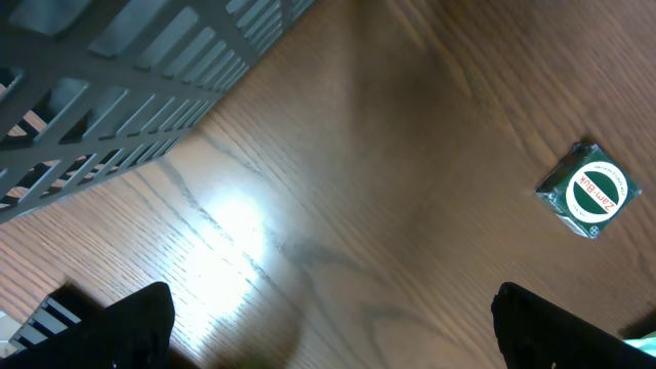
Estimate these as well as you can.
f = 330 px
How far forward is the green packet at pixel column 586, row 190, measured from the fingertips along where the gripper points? 20 centimetres
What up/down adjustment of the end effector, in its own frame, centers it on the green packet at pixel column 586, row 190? down by 6 centimetres
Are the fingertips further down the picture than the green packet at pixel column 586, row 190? yes
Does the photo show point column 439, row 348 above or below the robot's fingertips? below
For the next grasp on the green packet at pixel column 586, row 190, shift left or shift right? right
